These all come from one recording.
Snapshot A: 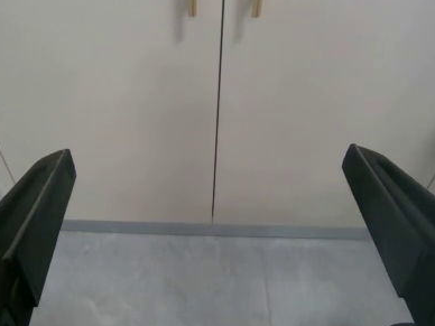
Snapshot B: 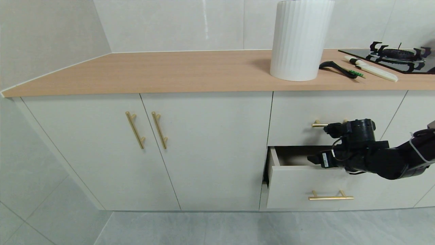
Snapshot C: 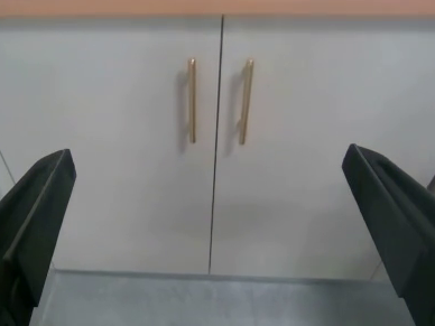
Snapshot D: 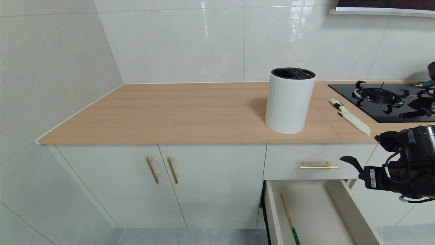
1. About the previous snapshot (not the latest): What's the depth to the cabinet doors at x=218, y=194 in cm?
Approx. 71.8cm
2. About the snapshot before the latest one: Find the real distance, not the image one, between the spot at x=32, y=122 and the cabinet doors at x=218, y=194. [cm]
Approx. 36.2cm
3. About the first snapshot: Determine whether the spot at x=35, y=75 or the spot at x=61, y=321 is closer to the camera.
The spot at x=35, y=75
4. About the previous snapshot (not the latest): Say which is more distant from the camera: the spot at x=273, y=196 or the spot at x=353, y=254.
The spot at x=353, y=254
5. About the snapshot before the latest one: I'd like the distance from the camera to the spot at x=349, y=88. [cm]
Approx. 56.2cm
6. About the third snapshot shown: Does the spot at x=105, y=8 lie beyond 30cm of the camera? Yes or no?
Yes
